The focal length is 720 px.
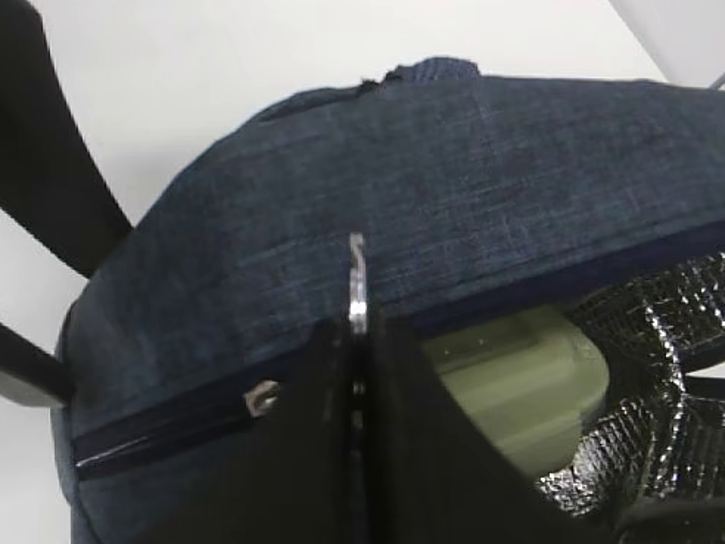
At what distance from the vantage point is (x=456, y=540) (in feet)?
0.213

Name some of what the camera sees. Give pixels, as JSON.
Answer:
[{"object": "pale sage-green lunch box", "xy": [526, 385]}]

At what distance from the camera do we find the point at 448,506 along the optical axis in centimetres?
7.1

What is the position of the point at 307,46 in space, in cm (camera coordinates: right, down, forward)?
(-3.4, -13.7, 43.1)

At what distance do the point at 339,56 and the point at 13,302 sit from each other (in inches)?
9.17

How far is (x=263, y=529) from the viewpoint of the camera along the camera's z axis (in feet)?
0.219

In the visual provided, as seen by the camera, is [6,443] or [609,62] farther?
[609,62]

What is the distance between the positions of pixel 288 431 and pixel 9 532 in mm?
239

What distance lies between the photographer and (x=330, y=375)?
0.097 m

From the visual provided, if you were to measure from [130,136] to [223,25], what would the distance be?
9.9 cm

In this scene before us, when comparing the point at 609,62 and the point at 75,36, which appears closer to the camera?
the point at 75,36

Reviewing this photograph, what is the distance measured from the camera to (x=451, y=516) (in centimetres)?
6.9

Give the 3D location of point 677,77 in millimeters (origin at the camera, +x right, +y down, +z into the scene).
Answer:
(235, -145, 532)

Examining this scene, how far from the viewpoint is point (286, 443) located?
0.271 feet

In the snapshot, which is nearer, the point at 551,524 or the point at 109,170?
the point at 551,524

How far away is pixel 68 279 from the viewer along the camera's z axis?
0.325 m

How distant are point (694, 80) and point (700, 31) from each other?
0.035 meters

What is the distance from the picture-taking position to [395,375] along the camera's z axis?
3.84 inches
